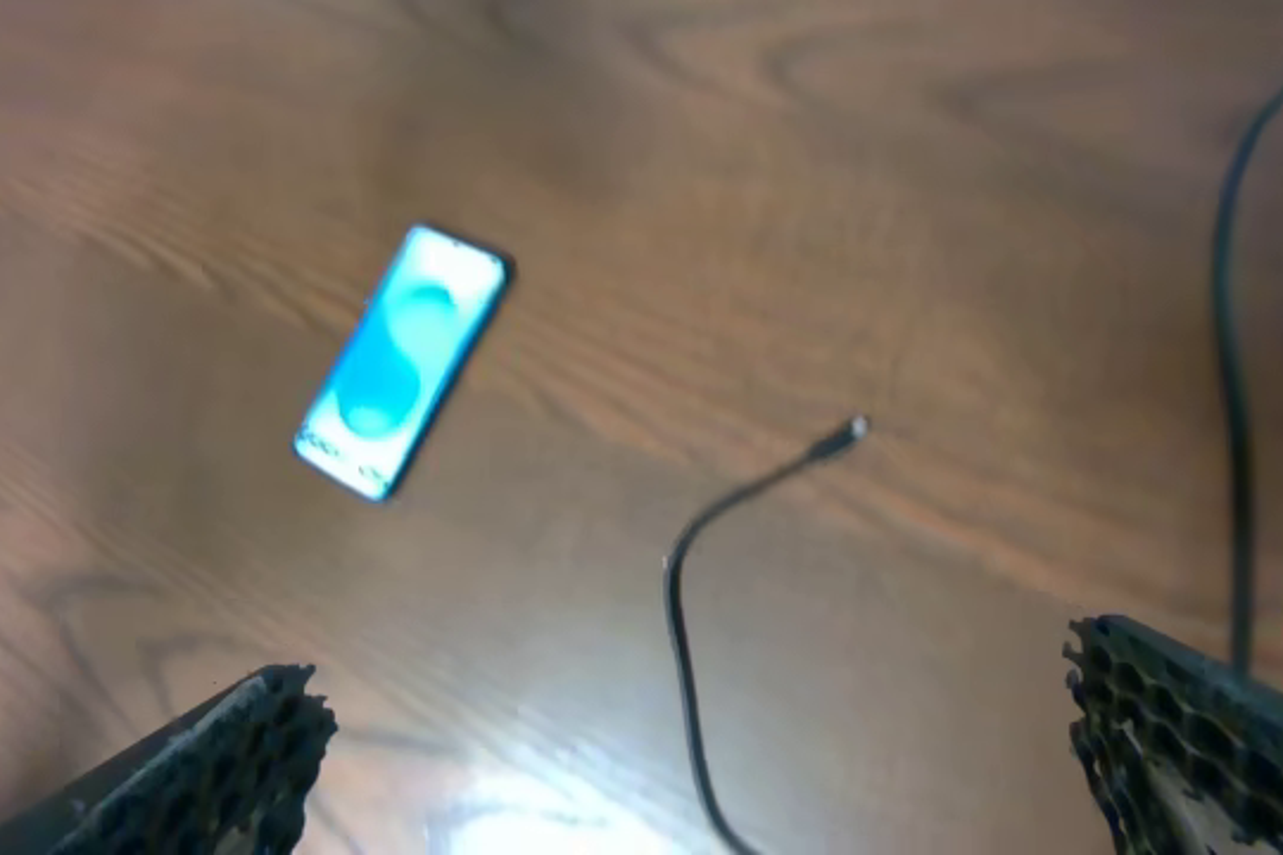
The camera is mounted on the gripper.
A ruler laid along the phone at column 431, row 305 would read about 16 centimetres.
